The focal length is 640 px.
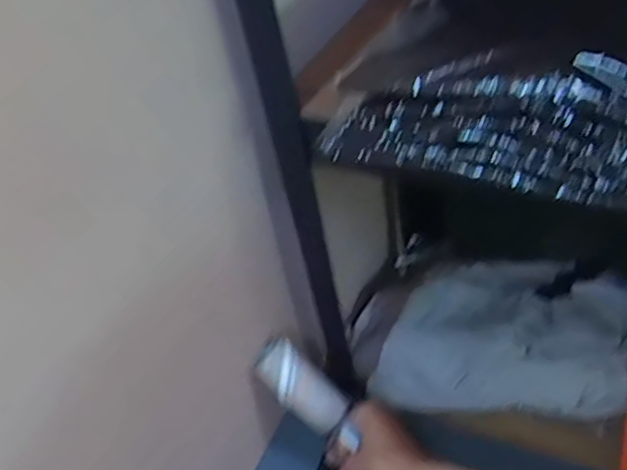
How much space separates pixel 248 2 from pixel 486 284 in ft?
2.02

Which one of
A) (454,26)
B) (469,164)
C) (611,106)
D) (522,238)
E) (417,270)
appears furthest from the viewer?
(417,270)

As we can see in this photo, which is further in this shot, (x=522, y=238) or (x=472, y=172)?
(x=522, y=238)

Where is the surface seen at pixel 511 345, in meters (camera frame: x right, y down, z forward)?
(0.259, 0.145, 0.818)

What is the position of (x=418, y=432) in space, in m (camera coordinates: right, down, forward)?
(0.131, 0.244, 0.785)

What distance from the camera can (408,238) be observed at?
101.4 centimetres

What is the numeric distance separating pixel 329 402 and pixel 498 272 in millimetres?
408

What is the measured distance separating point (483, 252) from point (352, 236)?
0.21 meters

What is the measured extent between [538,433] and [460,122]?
0.52 m

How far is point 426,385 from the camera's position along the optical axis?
0.83 meters

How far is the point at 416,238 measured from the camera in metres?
1.00

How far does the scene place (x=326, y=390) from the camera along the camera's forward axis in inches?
26.44

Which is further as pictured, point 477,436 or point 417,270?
point 417,270

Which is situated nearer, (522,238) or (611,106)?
(611,106)

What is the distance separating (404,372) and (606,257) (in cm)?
34.4

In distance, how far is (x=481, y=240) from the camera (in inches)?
38.02

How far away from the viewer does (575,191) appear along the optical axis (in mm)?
402

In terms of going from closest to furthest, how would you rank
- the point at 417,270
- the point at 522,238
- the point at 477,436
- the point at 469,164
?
the point at 469,164, the point at 477,436, the point at 522,238, the point at 417,270

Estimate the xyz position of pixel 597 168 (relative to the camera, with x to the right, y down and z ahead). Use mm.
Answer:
(176, -41, 383)

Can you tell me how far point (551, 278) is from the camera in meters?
0.94

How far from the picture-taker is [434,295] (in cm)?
92.3

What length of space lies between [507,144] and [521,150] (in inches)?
0.41

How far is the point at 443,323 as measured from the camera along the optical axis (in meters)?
0.88
